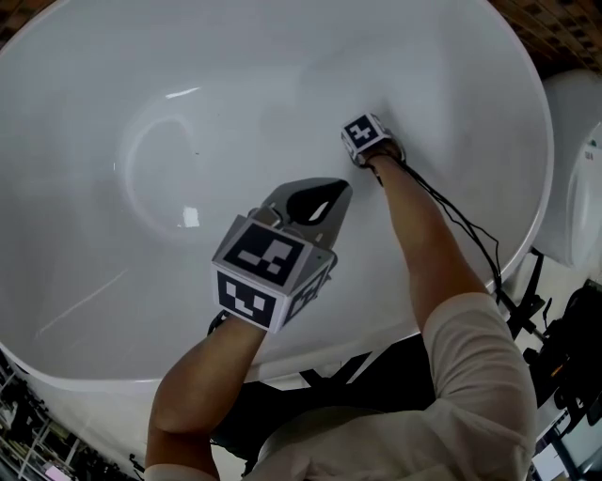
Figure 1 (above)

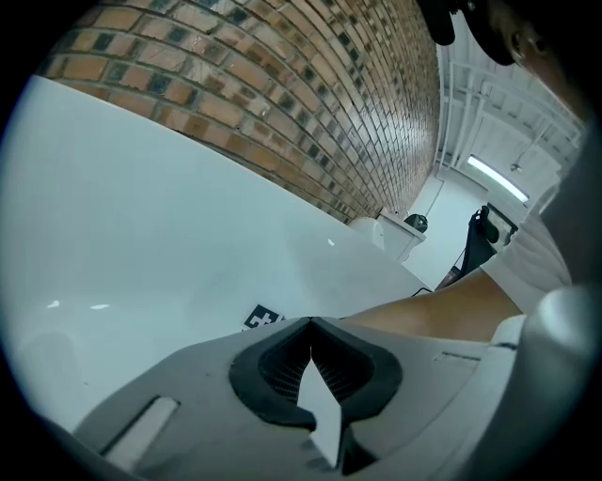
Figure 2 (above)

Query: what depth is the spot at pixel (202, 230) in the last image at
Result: Roughly 31.4 centimetres.
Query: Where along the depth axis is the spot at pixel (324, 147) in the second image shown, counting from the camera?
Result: 47.6 centimetres from the camera.
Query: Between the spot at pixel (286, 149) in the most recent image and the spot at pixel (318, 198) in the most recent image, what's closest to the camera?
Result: I'd say the spot at pixel (286, 149) in the most recent image.
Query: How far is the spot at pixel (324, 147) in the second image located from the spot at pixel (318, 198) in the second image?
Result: Roughly 22.9 centimetres.
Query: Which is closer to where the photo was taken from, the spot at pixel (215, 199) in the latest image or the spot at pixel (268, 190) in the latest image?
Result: The spot at pixel (215, 199) in the latest image, it seems.
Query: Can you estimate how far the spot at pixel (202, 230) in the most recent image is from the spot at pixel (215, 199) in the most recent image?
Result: Straight line: 8.4 centimetres.
